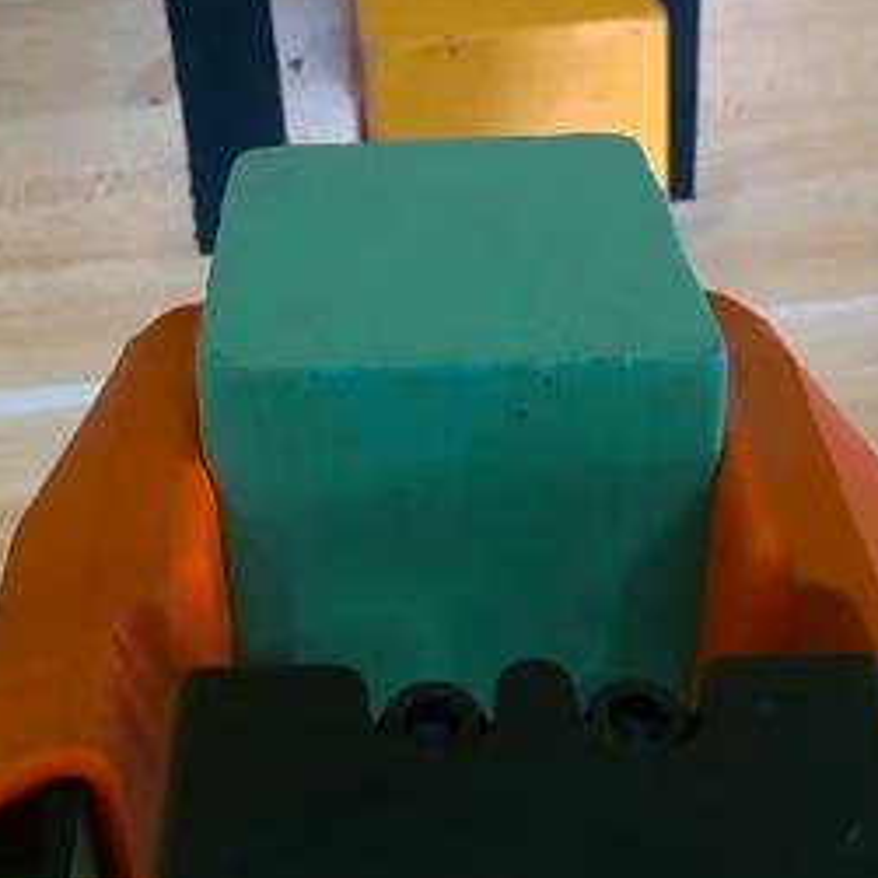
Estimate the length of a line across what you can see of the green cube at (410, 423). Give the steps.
Real size ~ 4.0 cm
Endpoints: (205, 429), (726, 416)
Apparent size = sqrt((726 - 205)**2 + (429 - 416)**2) = 521 px
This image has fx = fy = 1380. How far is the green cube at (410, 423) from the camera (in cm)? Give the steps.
Depth = focal length * real size / apparent size = 1380 * 4.0 / 521 = 10.6 cm
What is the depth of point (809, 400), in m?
0.113
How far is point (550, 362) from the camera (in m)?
0.104
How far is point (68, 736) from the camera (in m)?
0.088
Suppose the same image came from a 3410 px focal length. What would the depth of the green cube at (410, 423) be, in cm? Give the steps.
Depth = focal length * real size / apparent size = 3410 * 4.0 / 521 = 26.2 cm
